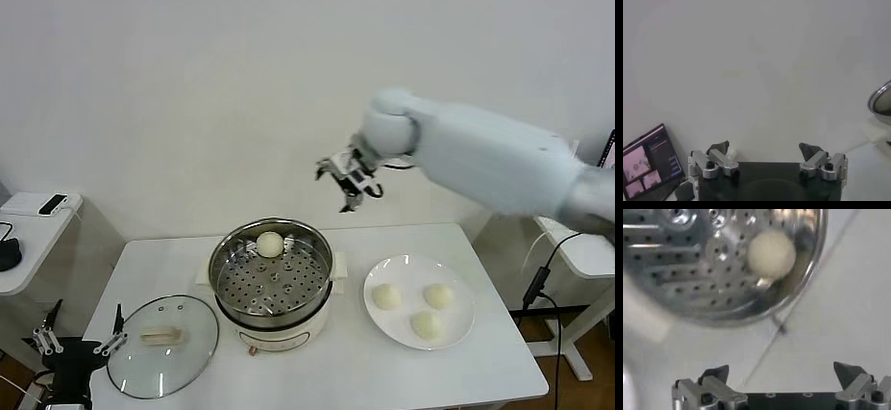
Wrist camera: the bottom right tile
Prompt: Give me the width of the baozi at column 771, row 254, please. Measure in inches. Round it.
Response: about 3 in

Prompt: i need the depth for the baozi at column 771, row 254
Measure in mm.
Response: about 368 mm

